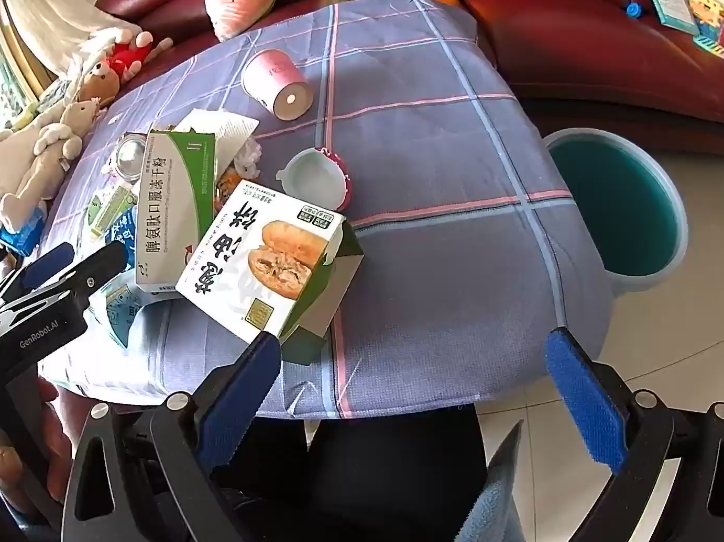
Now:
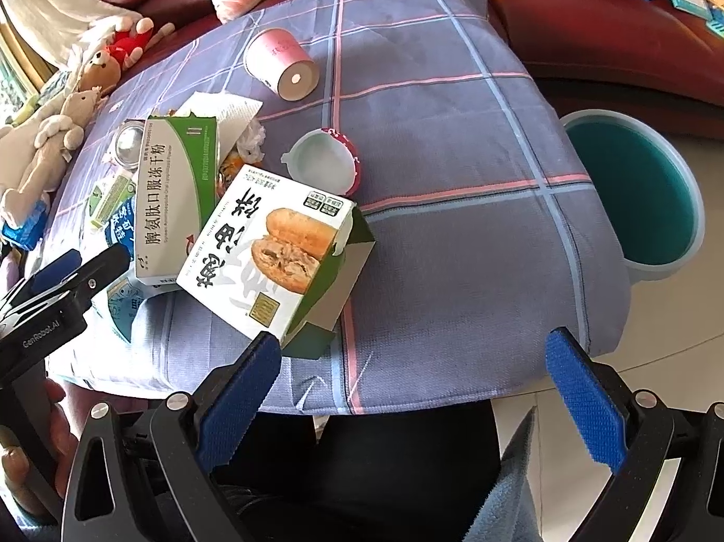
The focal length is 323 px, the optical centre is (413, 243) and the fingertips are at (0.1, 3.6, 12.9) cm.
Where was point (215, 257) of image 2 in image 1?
[213, 265]
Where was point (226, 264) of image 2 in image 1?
[223, 272]
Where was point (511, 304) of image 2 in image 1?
[494, 314]
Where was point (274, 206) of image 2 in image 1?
[270, 218]
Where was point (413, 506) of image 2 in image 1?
[401, 510]
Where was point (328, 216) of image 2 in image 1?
[319, 228]
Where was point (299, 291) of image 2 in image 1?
[292, 297]
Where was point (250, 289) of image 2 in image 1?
[246, 295]
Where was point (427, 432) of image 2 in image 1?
[413, 437]
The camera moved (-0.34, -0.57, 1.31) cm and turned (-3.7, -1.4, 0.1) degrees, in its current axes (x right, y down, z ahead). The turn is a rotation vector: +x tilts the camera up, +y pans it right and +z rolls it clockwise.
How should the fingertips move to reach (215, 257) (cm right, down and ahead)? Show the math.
Match in image 1: (213, 265)
Lens distortion: too large to triangulate
Depth by eye ≈ 17.2 cm
Right of the camera ≈ -12.2 cm
Down from the camera ≈ 0.8 cm
From the fingertips = (right, down, depth) − fingertips = (-12.2, 0.8, 17.2) − (0.1, 3.6, 12.9) = (-12.3, -2.8, 4.3) cm
Would the fingertips close on that exact spot? no
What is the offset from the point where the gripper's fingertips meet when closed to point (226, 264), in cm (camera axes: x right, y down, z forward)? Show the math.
Match in image 1: (223, 272)
Lens distortion: too large to triangulate
Depth by eye ≈ 16.9 cm
Right of the camera ≈ -11.1 cm
Down from the camera ≈ 1.2 cm
From the fingertips = (right, down, depth) − fingertips = (-11.1, 1.2, 16.9) − (0.1, 3.6, 12.9) = (-11.2, -2.4, 4.0) cm
Would the fingertips close on that exact spot? no
